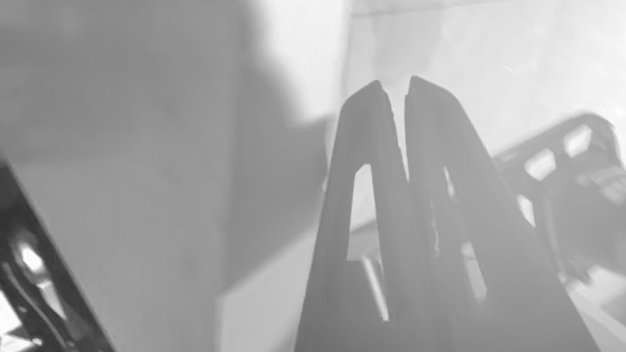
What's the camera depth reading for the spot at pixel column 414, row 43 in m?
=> 1.3 m
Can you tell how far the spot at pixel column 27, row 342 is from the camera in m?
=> 0.8 m
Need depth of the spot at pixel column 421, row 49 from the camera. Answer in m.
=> 1.3 m
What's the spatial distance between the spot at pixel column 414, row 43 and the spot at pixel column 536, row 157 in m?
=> 0.7 m
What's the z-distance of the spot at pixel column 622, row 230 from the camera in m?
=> 0.5 m
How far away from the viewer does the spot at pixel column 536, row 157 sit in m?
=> 0.6 m
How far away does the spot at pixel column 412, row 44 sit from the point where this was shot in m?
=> 1.3 m
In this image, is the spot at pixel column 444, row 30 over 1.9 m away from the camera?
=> no
